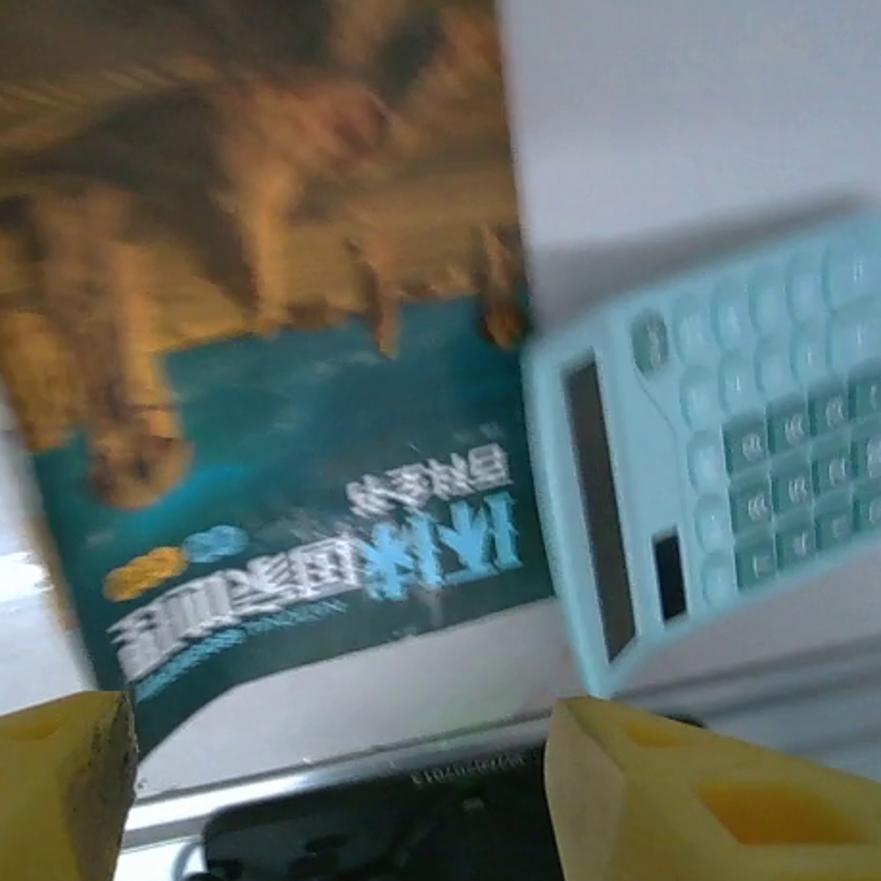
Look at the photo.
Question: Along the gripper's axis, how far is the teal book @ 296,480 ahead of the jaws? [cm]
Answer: 12.9

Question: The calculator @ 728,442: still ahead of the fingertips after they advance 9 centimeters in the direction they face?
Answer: yes

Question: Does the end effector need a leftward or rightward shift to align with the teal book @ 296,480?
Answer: left

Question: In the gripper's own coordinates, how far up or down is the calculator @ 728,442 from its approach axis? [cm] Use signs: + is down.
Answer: 2.9

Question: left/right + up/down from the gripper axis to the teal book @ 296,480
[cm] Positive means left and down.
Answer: 1.3, 3.4

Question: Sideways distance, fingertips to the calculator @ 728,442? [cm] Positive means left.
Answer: -12.3

